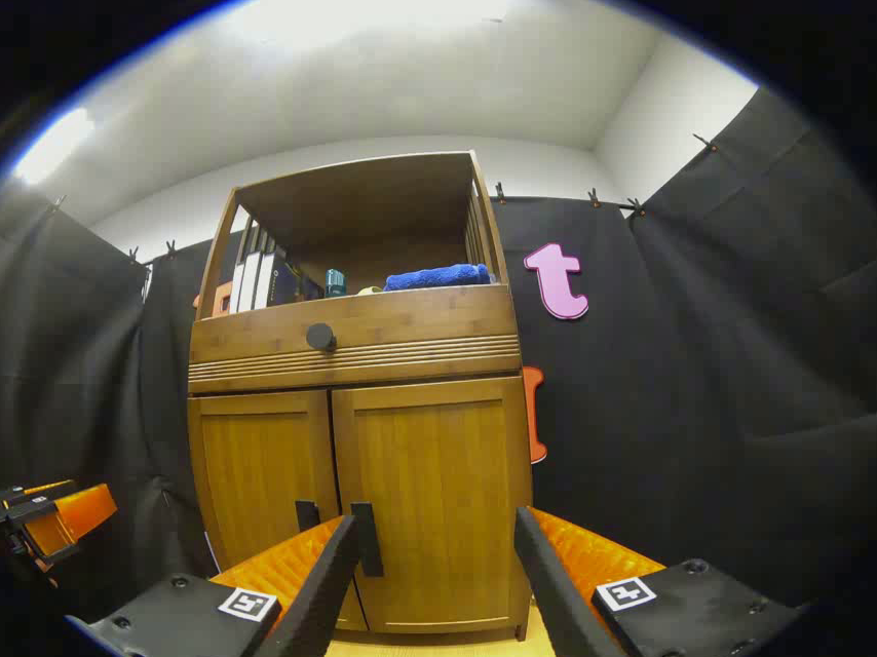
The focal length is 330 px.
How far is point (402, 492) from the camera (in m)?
0.457
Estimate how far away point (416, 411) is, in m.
0.473
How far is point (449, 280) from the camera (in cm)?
53.5
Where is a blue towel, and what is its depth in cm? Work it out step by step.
Position in the image: (462, 273)
Edge pixels: (386, 280), (487, 272)
Size in the image = sqrt((487 - 386)**2 + (280 - 272)**2) = 101 px
Real size ~ 17.7 cm
Depth = focal length * real size / size in the image = 330 * 17.7 / 101 = 57.8 cm
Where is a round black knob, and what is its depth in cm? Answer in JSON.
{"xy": [321, 340], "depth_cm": 45.5}
